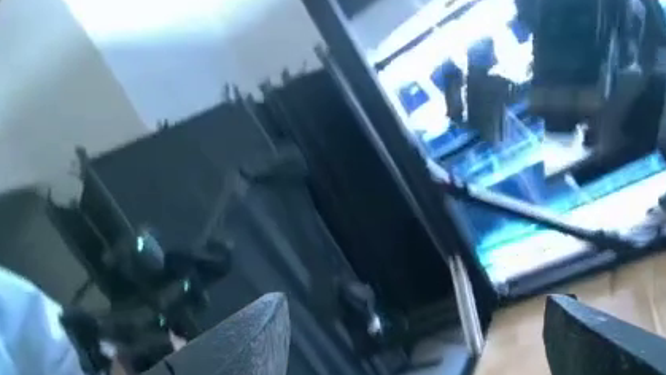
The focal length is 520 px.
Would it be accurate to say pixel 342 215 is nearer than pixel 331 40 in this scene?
No

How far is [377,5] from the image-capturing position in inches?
135.38

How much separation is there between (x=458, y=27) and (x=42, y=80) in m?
2.445

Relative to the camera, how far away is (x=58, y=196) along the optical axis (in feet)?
9.979

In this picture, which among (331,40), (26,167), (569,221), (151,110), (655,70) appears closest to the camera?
(655,70)

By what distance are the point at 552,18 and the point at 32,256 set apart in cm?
299.3

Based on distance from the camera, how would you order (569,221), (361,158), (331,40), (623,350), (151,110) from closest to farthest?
(623,350)
(569,221)
(331,40)
(361,158)
(151,110)

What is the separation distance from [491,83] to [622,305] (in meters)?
0.388

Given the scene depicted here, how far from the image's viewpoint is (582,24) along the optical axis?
14.20 inches

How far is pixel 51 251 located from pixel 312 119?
1552mm

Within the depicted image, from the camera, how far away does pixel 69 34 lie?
114.37 inches

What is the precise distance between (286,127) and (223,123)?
337 mm

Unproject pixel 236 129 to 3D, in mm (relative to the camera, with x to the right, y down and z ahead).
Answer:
(-493, -296, 2757)

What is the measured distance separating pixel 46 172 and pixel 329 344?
1.978 metres

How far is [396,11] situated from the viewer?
11.157ft

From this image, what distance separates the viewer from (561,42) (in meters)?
0.369

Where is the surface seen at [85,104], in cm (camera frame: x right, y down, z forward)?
(-133.4, -44.6, 294.8)

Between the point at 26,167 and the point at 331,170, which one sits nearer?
the point at 331,170

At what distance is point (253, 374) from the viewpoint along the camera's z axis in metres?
0.082

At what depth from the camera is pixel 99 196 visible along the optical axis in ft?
7.239

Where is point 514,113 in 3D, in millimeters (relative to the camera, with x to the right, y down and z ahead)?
(142, -57, 397)

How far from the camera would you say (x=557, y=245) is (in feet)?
2.681

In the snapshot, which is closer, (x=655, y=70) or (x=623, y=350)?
(x=623, y=350)
